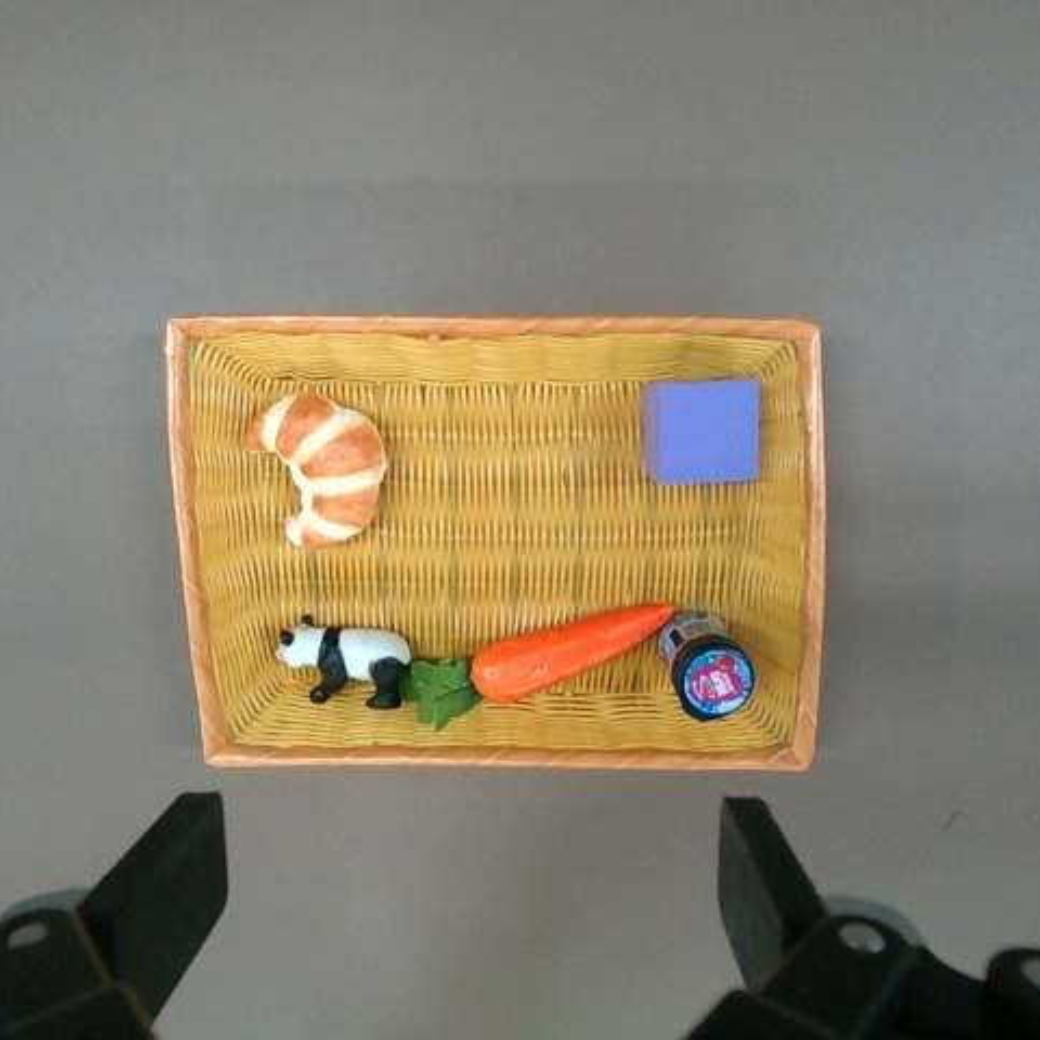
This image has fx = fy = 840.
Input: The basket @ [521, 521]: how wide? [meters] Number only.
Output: 0.28
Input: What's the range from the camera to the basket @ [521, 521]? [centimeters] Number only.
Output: 58
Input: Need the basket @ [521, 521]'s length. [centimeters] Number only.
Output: 40
